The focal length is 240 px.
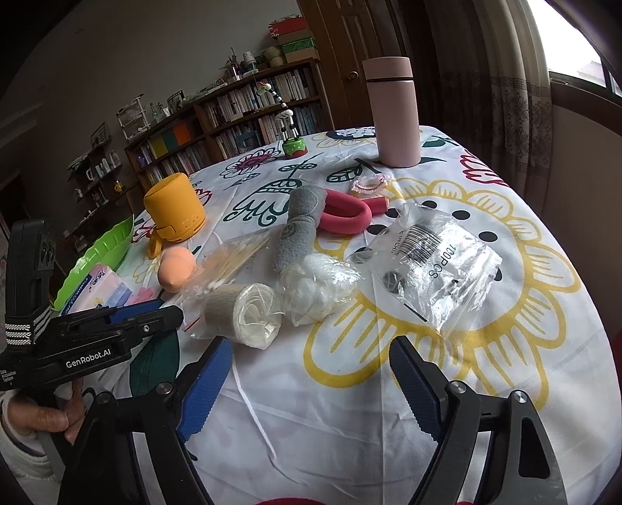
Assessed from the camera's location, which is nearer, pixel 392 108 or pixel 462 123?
pixel 392 108

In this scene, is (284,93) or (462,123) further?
(284,93)

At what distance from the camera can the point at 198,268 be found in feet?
0.69

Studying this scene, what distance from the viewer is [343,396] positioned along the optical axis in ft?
0.38

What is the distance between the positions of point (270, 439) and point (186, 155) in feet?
6.33

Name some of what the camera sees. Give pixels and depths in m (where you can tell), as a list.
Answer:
- clear bag [432, 272]
- pink foam ring [345, 217]
- rolled grey towel [297, 229]: 0.190 m
- bagged bandage roll [241, 317]: 0.127 m
- orange makeup sponge [176, 267]: 0.192 m
- pink bottle [393, 113]: 0.242 m

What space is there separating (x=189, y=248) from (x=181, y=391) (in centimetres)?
24.0

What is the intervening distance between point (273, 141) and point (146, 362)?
1548 millimetres

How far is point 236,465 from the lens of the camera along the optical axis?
9.6 cm

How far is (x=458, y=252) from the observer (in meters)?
0.15

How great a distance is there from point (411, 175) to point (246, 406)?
0.30 meters

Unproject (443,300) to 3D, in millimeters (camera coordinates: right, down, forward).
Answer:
(81, 17, 133)

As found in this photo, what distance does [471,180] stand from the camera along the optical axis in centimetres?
23.4

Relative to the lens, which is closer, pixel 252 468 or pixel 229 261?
pixel 252 468

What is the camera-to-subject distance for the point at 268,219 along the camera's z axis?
0.27 meters

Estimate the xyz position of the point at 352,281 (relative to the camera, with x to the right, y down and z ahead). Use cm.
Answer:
(2.4, 0.5, 14.5)

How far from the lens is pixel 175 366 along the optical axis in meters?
0.15

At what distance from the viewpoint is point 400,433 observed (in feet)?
0.31
